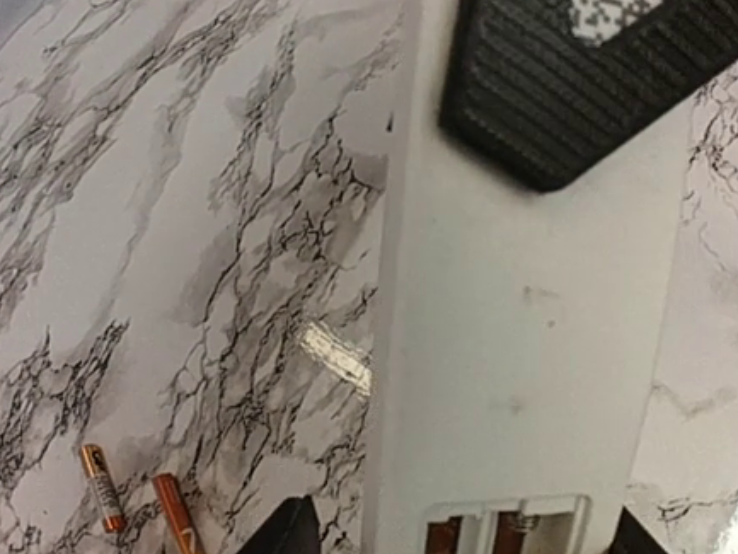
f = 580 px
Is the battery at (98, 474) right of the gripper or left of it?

I'm going with left.

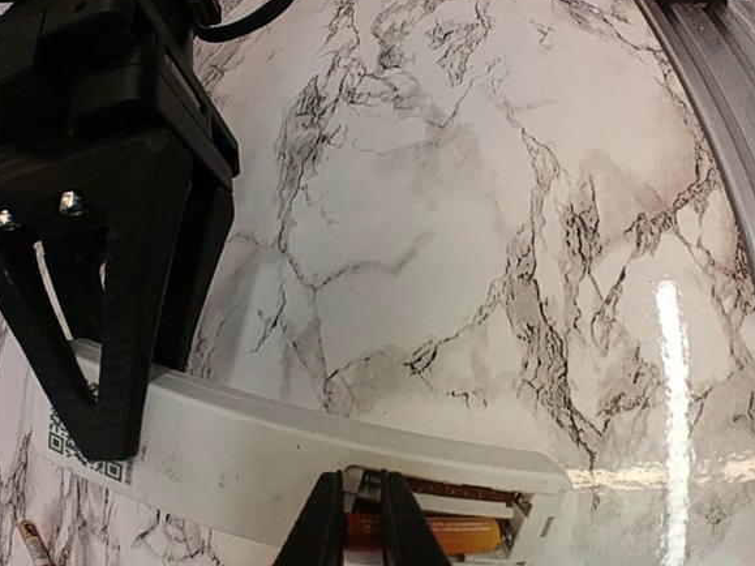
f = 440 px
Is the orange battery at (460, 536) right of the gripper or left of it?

I'm going with right.

